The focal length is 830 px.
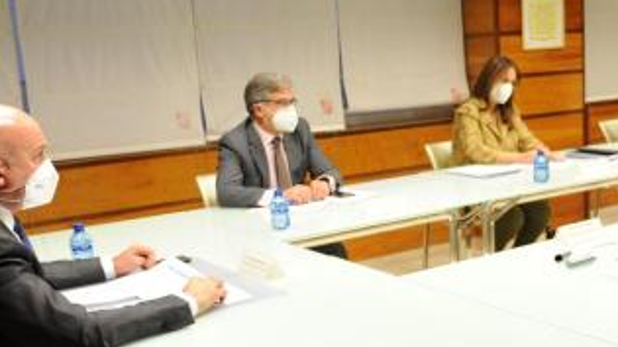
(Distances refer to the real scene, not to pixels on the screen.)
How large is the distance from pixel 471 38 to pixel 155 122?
236 cm

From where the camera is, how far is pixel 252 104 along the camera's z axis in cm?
372

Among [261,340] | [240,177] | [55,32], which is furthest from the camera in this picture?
[55,32]

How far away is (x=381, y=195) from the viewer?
3.70 meters

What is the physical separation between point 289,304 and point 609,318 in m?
0.79

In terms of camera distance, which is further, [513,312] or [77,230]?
[77,230]

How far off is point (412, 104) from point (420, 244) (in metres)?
0.99

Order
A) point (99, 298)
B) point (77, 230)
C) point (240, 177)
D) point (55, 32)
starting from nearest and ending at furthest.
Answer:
1. point (99, 298)
2. point (77, 230)
3. point (240, 177)
4. point (55, 32)

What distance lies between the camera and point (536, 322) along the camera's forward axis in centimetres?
179

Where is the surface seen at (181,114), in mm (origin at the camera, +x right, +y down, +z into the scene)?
(-742, -342, 5173)

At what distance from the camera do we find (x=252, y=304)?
2.13m

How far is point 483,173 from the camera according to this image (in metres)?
4.03

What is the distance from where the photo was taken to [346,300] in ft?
6.91

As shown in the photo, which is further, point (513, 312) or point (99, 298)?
point (99, 298)

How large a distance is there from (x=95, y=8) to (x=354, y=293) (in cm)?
328

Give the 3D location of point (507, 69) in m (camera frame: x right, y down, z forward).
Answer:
(1.06, -0.56, 4.43)

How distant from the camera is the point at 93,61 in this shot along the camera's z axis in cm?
495

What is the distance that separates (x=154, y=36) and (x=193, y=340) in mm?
3458

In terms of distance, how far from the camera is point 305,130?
155 inches

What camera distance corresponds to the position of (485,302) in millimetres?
2006

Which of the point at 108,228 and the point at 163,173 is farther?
the point at 163,173

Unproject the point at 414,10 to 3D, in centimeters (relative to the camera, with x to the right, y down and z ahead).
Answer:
(74, -113, 588)

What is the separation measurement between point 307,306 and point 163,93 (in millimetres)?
3256
